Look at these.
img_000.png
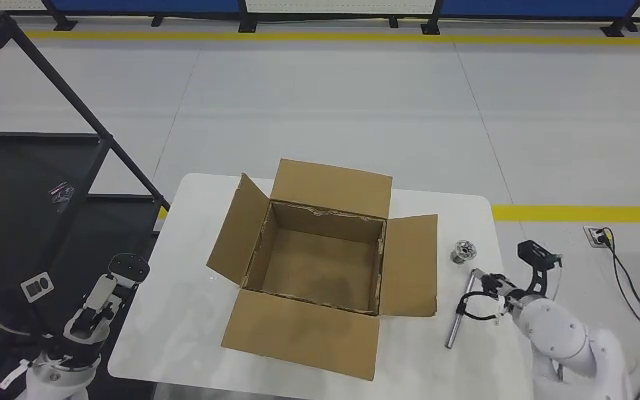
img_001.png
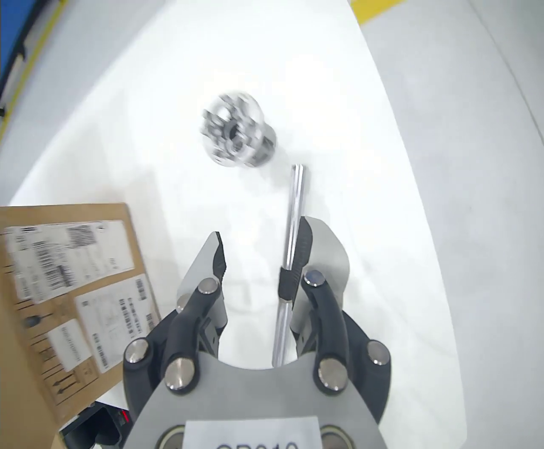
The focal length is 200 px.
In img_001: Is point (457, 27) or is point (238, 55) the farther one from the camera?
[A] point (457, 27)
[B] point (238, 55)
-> [A]
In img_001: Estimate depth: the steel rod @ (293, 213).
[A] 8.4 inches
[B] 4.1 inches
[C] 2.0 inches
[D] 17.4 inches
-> [A]
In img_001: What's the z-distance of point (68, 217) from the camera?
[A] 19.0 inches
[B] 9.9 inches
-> [B]
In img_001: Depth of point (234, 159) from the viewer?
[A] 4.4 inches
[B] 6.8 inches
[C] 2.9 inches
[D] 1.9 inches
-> [B]
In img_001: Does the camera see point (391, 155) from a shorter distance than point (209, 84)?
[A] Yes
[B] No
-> [A]
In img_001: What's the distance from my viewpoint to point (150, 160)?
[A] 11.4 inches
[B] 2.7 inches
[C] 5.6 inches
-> [A]
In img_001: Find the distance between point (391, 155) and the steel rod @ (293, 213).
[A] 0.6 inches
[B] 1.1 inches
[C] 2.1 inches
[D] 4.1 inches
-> [D]
